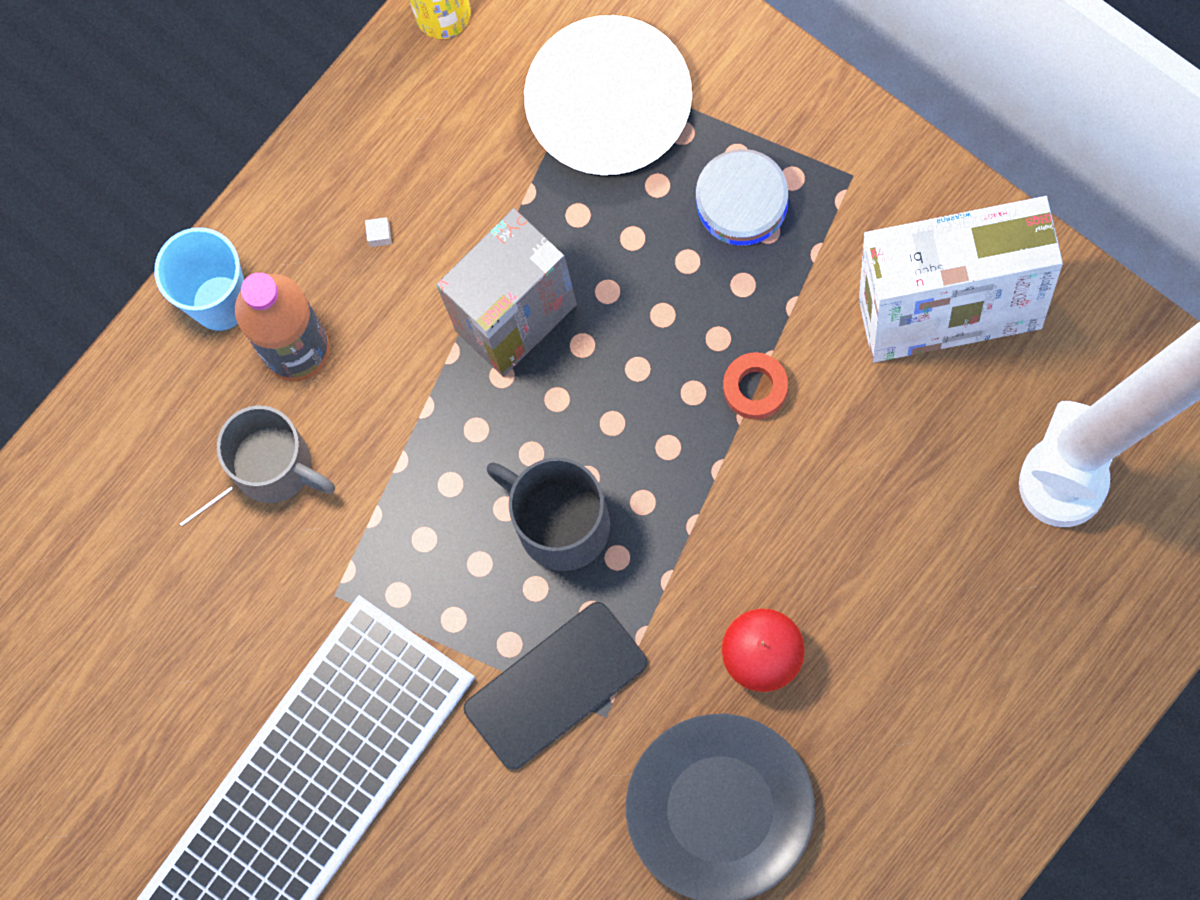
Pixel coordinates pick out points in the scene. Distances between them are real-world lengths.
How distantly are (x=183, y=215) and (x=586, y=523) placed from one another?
1.206 meters

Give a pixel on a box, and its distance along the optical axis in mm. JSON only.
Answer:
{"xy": [958, 278], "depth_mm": 2552}

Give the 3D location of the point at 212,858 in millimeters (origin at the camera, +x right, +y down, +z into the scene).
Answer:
(-346, 364, 2682)

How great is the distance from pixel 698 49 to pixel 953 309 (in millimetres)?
395

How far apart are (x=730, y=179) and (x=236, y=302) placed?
47.1 cm

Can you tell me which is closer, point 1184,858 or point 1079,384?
point 1079,384

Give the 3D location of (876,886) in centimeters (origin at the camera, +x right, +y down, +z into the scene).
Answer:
(24.4, 38.6, 265.8)

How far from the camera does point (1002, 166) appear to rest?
3107 millimetres

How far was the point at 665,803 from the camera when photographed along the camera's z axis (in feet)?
8.794

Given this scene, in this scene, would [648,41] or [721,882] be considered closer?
[721,882]

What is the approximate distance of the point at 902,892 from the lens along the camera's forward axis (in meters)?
2.655

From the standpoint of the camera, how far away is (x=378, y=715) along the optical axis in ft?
8.861

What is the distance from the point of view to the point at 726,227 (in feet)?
9.063

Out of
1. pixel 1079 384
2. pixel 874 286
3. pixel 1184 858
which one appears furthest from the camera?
pixel 1184 858

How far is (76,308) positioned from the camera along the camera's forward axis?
375.4cm

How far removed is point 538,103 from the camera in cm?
282.0

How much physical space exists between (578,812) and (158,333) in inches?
23.54

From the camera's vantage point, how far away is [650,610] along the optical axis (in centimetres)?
272.4
